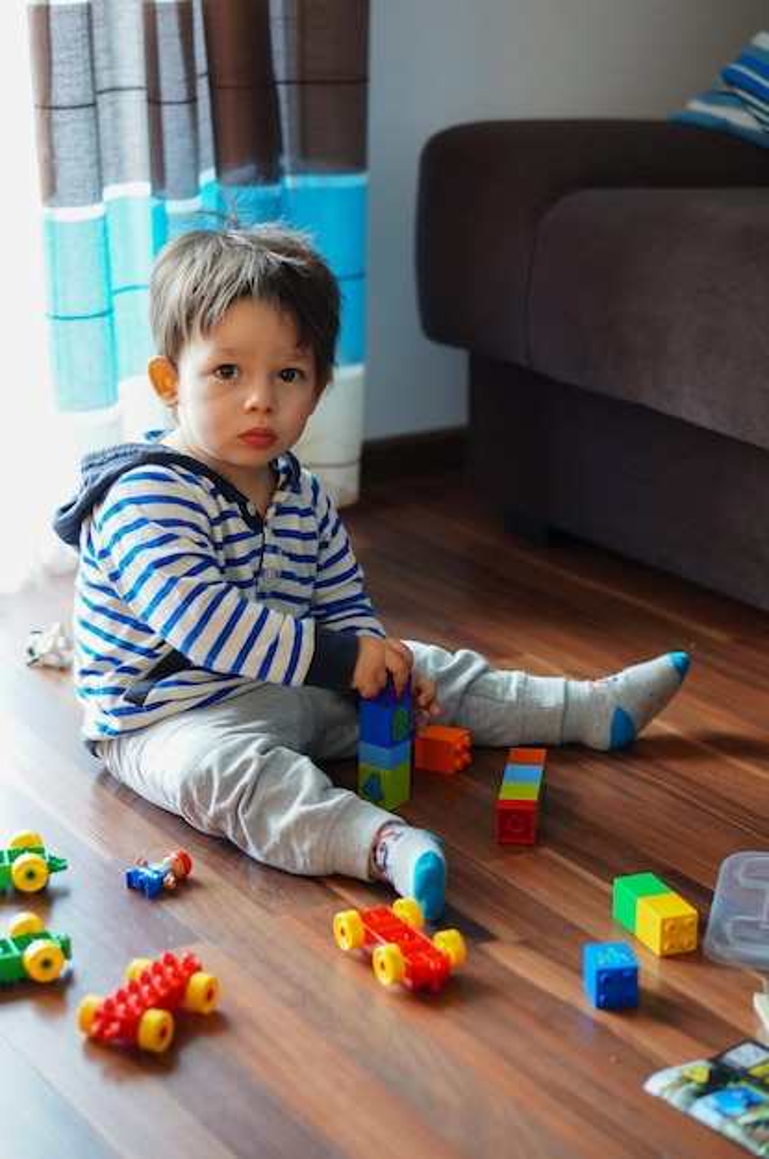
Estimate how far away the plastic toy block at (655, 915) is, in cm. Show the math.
Opposite edges: (613, 879), (696, 950)
Real span ≈ 8.4 cm
Apparent span = √((696 − 613)² + (950 − 879)²) = 109 px
Focal length ≈ 1710 px
Depth = focal length × real span ÷ apparent span = 1710 × 8.4 ÷ 109 = 131.8 cm
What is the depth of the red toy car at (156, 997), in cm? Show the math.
Opposite edges: (90, 1041), (192, 954)
Real span ≈ 9.2 cm
Apparent span = √((192 − 90)² + (1041 − 954)²) = 134 px
Depth = focal length × real span ÷ apparent span = 1710 × 9.2 ÷ 134 = 117.4 cm
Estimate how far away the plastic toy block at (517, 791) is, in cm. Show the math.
Opposite edges: (525, 747), (513, 845)
Real span ≈ 8.4 cm
Apparent span = √((525 − 513)² + (845 − 747)²) = 99 px
Depth = focal length × real span ÷ apparent span = 1710 × 8.4 ÷ 99 = 145.1 cm
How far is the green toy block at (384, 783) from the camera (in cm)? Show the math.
Opposite edges: (358, 786), (410, 786)
Real span ≈ 4.7 cm
Apparent span = 410 − 358 = 52 px
Depth = focal length × real span ÷ apparent span = 1710 × 4.7 ÷ 52 = 154.6 cm
